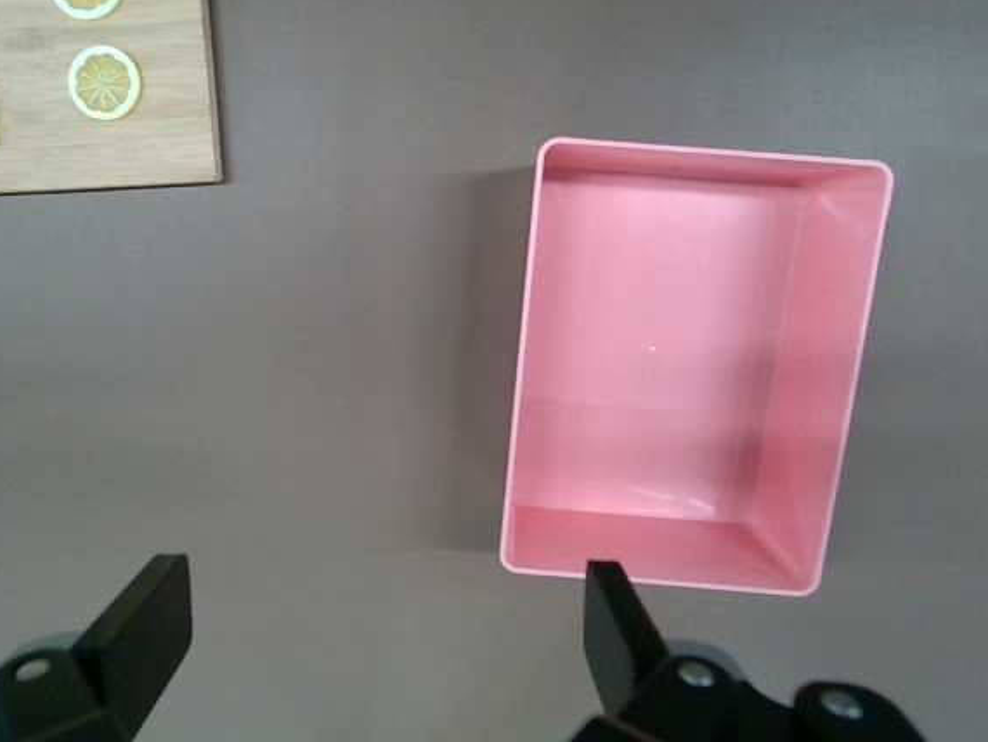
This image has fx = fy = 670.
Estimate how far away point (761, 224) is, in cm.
55.8
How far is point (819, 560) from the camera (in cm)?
49.9
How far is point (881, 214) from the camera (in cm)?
45.7
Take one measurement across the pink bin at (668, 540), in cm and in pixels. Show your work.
True size ≈ 25.3 cm
Edges: (519, 350), (856, 382)
Apparent size = sqrt((856 - 519)^2 + (382 - 350)^2) = 339 px
